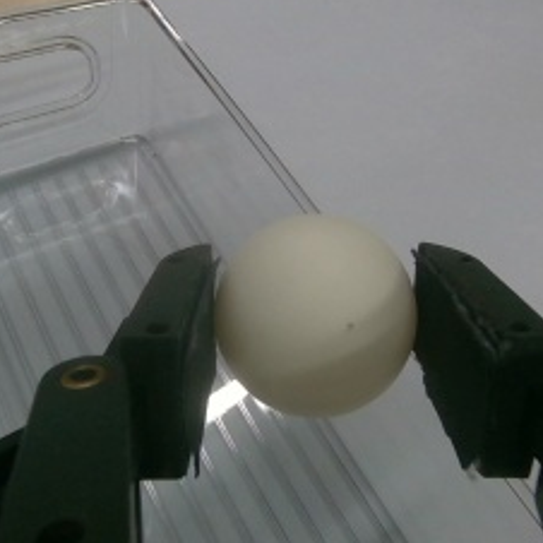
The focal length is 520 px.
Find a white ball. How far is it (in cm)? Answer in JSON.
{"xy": [315, 306], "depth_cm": 8.6}
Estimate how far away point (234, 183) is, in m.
0.245
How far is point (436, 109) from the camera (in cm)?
29.8
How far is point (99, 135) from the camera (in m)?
0.240
